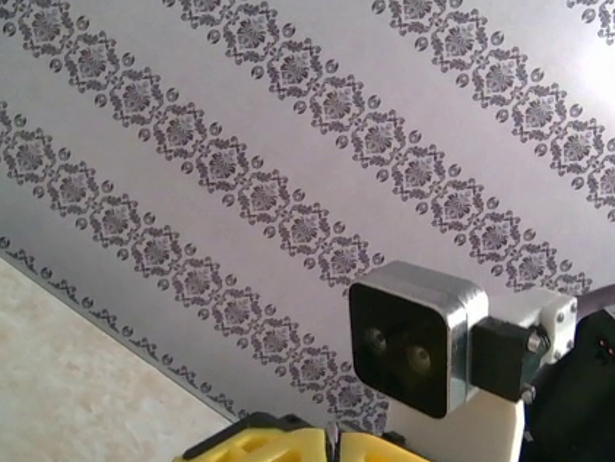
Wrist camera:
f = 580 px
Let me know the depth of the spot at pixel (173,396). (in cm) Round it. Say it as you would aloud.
sixty centimetres
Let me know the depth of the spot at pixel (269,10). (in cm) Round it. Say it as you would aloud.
sixty-two centimetres
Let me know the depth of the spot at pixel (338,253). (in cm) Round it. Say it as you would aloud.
sixty-eight centimetres
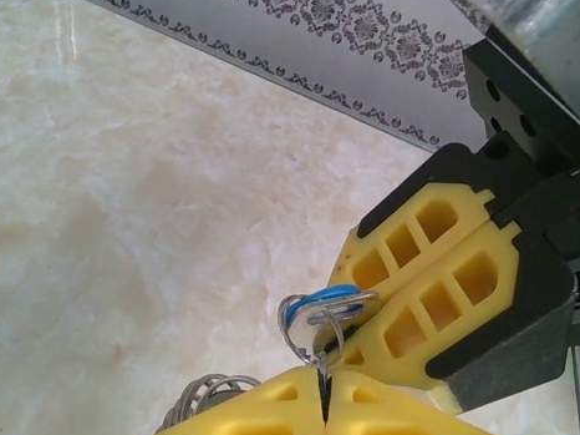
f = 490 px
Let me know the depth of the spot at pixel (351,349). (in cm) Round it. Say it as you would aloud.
thirteen centimetres
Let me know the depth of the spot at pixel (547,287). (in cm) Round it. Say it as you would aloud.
ten centimetres
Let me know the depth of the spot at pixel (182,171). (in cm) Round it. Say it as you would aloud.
forty-seven centimetres
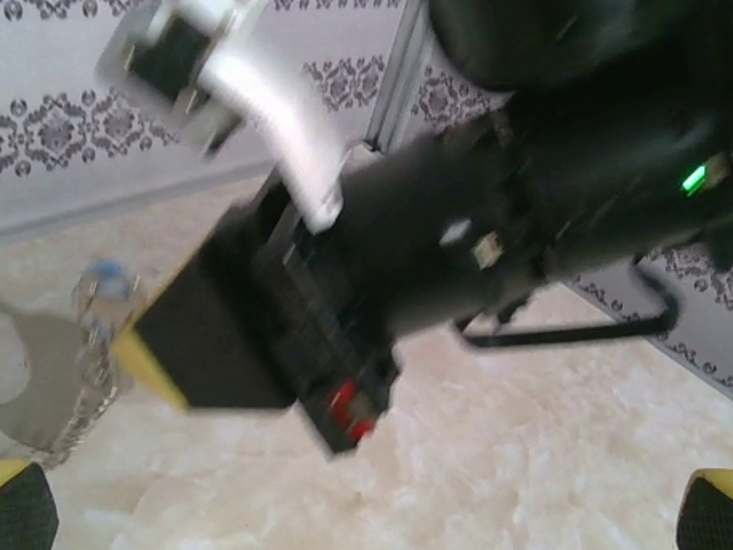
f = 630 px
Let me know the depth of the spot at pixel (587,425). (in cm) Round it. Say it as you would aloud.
fifty-four centimetres
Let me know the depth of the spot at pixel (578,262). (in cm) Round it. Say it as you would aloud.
seventeen centimetres
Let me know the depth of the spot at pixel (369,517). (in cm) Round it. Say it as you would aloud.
forty-one centimetres
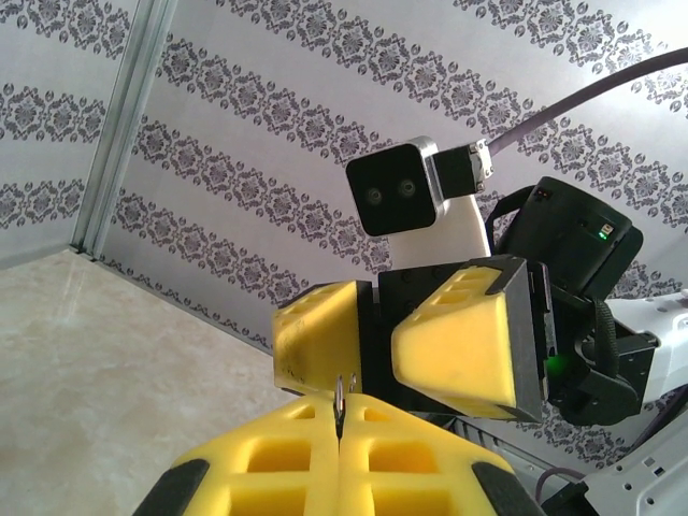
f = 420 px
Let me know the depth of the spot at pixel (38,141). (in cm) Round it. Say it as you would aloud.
fifty-eight centimetres
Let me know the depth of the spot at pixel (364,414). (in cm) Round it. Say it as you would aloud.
eight centimetres
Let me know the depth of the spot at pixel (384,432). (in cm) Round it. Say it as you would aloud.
seven centimetres
